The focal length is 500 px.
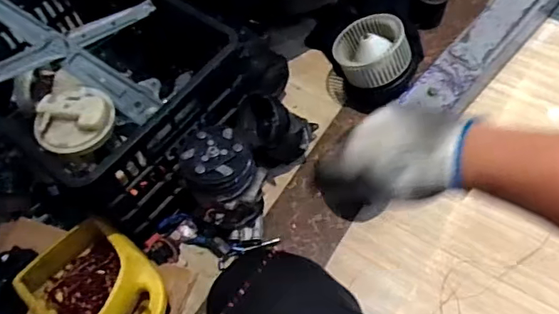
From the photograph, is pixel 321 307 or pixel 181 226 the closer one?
pixel 321 307

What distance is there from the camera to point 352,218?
940 mm

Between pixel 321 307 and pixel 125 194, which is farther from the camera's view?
pixel 125 194

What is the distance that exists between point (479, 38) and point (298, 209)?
49.1 centimetres

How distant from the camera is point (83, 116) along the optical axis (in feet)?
2.585

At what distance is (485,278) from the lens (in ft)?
2.761

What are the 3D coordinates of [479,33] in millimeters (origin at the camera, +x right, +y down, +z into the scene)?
(400, -247, 974)

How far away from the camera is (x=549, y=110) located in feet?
3.238

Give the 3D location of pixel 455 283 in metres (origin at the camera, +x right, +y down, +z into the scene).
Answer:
(0.306, 0.219, 0.846)

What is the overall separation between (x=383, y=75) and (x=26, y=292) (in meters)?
0.746

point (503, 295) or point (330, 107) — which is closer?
point (503, 295)

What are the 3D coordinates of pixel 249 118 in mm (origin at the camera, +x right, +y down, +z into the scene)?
(-56, -73, 951)

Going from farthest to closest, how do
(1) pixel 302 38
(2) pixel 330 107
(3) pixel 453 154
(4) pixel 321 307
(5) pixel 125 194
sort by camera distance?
(1) pixel 302 38, (2) pixel 330 107, (5) pixel 125 194, (4) pixel 321 307, (3) pixel 453 154

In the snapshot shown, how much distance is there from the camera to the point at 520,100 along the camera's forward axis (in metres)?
1.021

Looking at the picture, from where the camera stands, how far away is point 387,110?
0.431m

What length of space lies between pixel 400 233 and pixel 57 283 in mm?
612

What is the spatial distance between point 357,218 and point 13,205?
0.680m

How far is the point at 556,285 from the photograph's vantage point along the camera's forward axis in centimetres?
81.7

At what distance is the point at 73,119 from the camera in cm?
80.3

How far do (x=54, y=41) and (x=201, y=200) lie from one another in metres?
0.368

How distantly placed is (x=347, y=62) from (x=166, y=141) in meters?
0.399

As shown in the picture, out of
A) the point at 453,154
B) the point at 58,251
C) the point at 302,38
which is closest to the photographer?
the point at 453,154

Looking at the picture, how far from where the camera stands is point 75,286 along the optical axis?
0.878m
